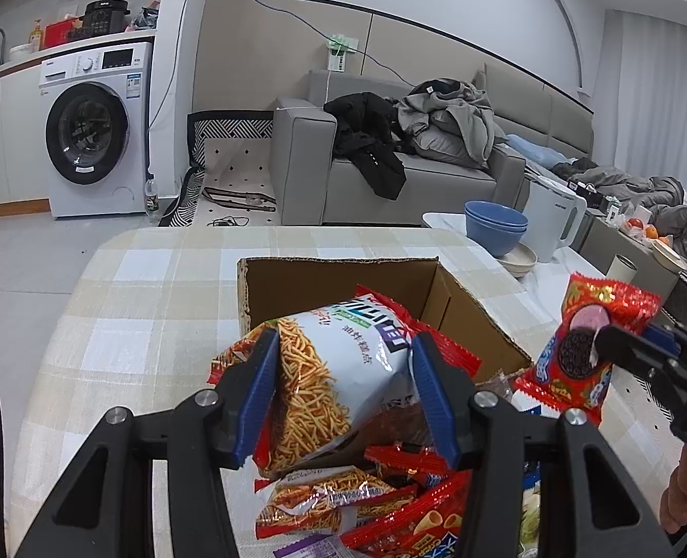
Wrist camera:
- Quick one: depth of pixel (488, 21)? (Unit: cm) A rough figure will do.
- Around 224cm.
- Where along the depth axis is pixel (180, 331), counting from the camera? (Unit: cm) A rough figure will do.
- Around 40cm.
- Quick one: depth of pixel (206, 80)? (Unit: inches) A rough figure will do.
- Around 81in.
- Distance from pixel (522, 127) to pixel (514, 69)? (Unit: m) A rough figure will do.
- Around 0.69m.
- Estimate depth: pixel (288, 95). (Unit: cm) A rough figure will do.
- Around 235cm.
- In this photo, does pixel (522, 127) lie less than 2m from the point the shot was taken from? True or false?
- False.
